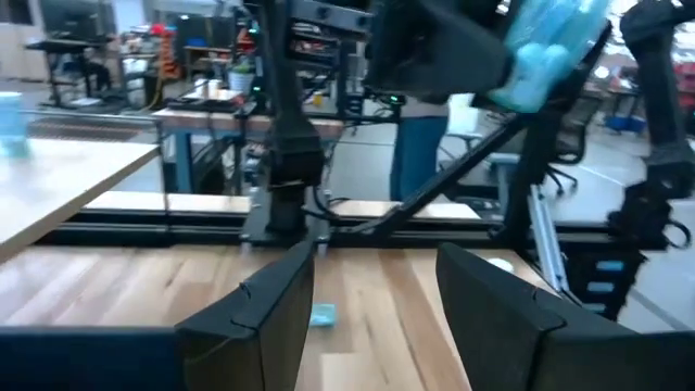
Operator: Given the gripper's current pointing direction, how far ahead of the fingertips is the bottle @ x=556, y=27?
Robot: about 87 mm
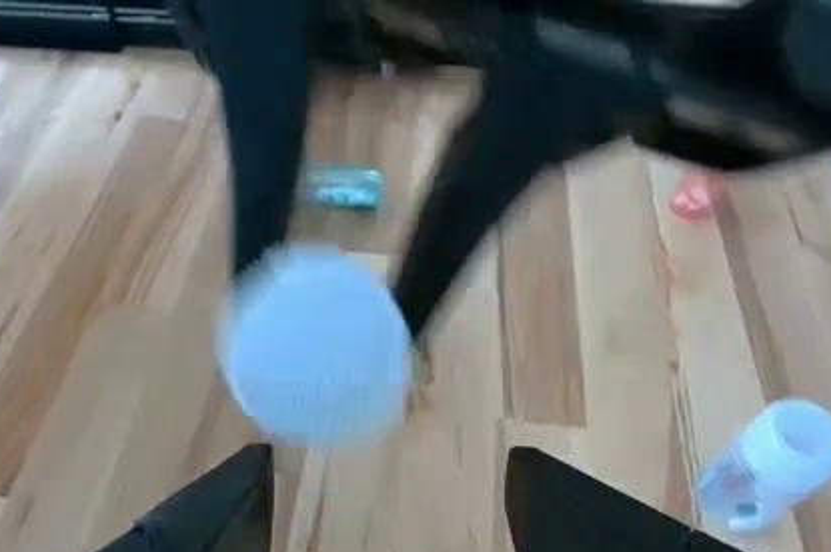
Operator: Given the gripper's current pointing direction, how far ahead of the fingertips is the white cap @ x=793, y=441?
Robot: about 127 mm
